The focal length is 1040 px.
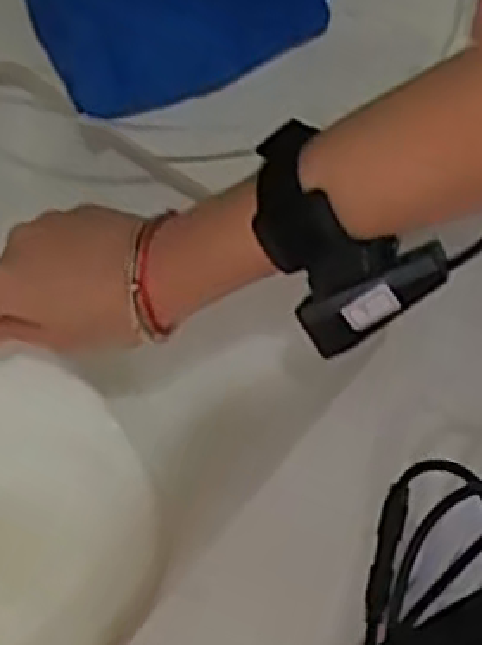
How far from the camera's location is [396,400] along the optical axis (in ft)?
1.690

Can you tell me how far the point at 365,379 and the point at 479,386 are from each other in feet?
0.189

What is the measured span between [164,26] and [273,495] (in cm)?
26.9

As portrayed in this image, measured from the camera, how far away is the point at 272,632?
18.76 inches

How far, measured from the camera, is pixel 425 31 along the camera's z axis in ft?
2.039

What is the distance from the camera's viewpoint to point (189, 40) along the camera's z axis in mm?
592

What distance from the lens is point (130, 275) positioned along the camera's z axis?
19.02 inches

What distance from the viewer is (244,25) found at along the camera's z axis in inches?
23.50

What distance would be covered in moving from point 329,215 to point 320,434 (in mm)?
131

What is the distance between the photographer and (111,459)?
61.3cm

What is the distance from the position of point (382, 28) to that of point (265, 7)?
0.077 m

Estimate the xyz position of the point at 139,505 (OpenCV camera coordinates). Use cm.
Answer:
(-5.8, 10.6, 61.3)

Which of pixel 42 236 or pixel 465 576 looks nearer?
pixel 465 576

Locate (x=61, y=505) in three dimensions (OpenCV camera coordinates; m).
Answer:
(-0.102, 0.106, 0.612)

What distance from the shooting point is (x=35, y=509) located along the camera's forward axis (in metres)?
0.618

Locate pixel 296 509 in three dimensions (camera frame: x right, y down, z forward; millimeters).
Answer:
(27, 89, 497)

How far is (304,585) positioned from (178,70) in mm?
294

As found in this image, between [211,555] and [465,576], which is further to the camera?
[211,555]

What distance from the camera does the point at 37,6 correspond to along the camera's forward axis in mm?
628
